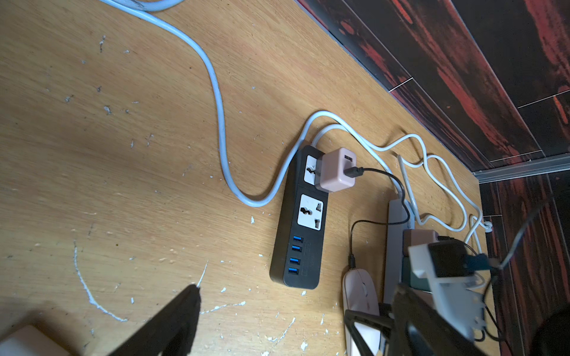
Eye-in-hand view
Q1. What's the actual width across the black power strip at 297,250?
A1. about 5.6 centimetres

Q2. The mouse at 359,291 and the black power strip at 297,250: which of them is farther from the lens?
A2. the mouse

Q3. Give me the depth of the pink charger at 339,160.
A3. about 21.9 centimetres

